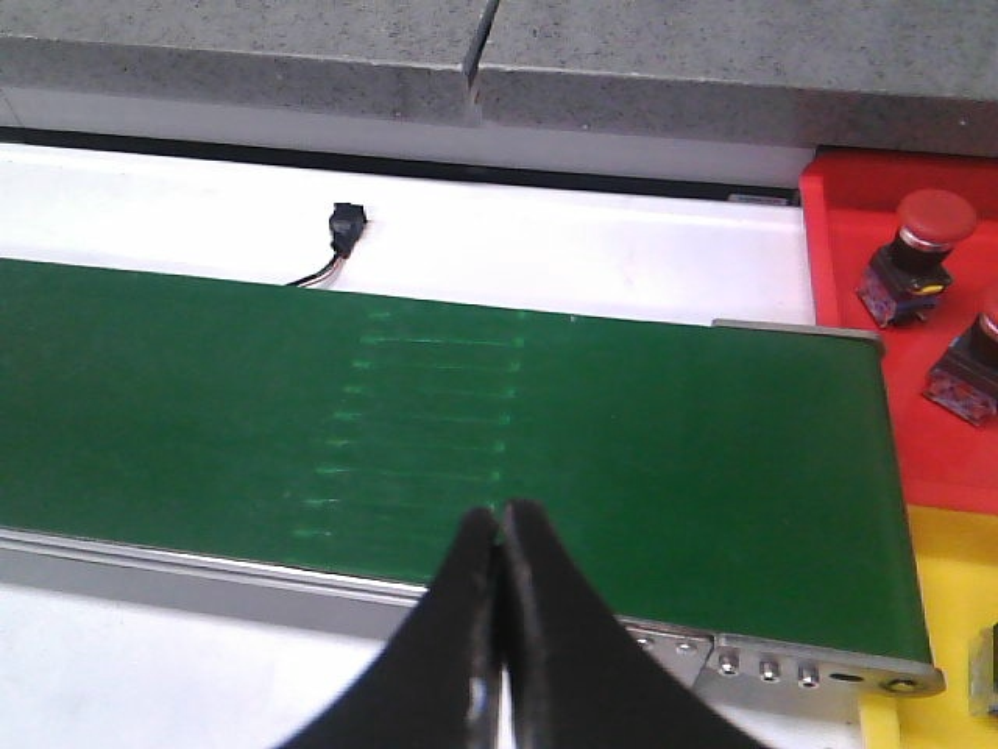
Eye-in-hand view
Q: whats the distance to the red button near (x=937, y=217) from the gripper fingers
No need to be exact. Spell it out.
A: three hundred seventy-two millimetres
